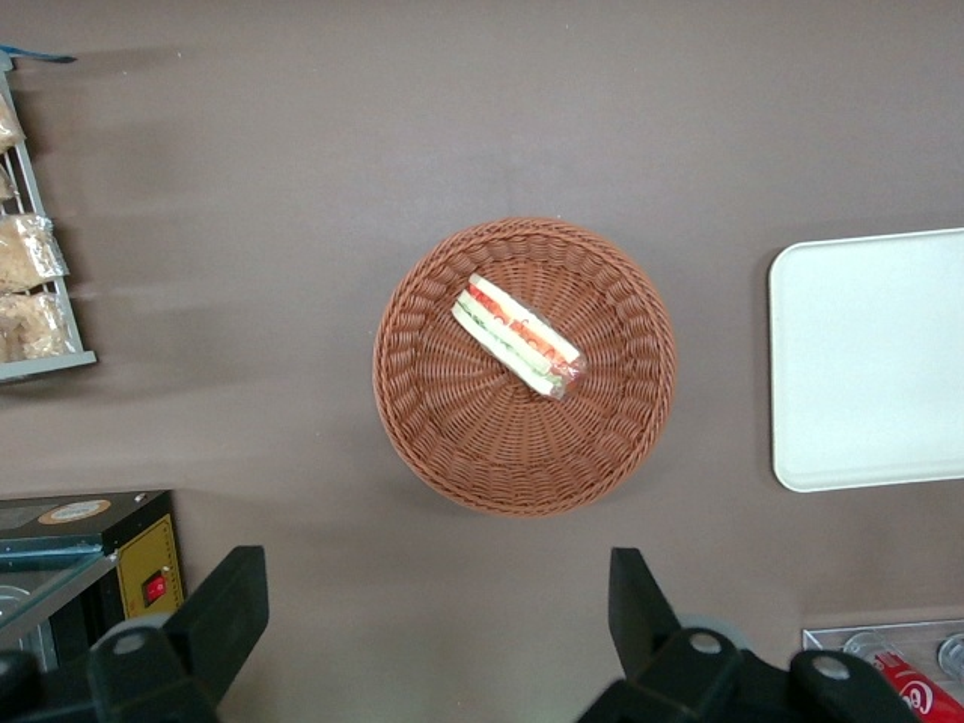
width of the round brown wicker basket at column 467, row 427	28.8 cm
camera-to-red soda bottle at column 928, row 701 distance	55.9 cm
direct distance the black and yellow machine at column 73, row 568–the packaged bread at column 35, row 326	24.3 cm
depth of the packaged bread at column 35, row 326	57.2 cm
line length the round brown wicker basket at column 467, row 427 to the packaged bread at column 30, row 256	45.8 cm
